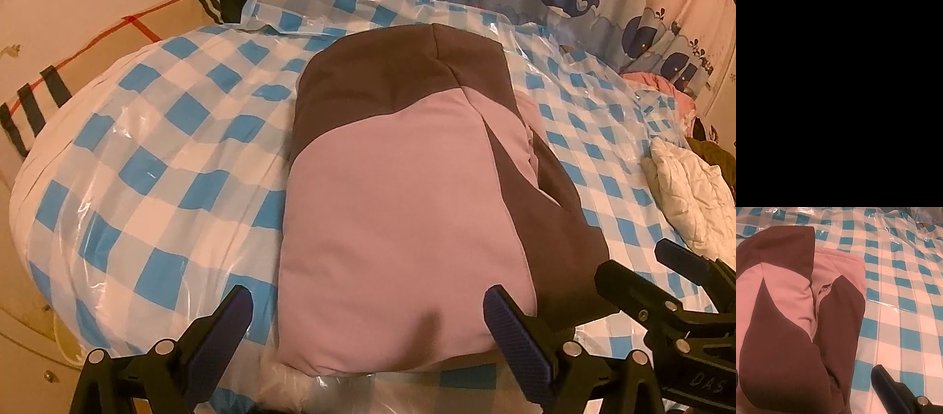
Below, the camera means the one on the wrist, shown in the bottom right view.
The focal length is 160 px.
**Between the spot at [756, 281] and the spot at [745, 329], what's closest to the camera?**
The spot at [745, 329]

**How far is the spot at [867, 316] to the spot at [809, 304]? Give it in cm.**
19.6 cm

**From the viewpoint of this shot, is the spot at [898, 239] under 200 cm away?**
Yep

